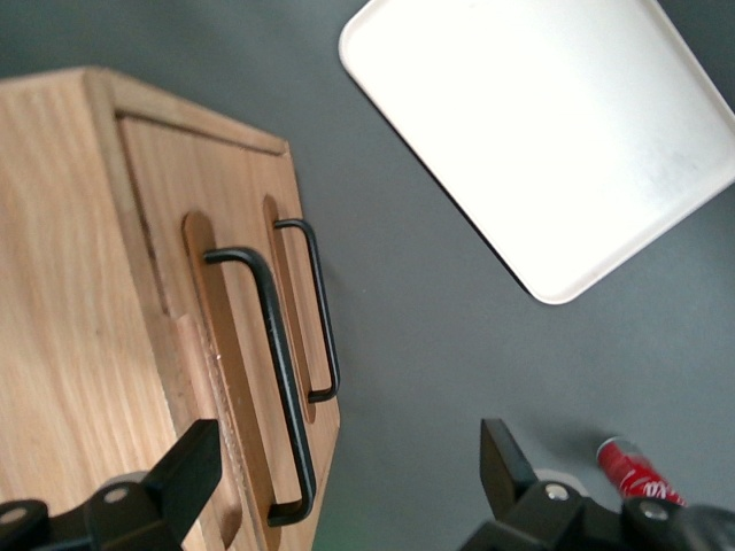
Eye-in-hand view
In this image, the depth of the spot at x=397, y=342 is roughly 53 centimetres.
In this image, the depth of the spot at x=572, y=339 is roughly 52 centimetres.
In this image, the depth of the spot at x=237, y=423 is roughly 24 centimetres.
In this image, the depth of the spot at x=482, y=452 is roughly 13 centimetres.
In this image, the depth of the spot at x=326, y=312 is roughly 38 centimetres.
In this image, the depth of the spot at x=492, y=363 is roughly 53 centimetres.
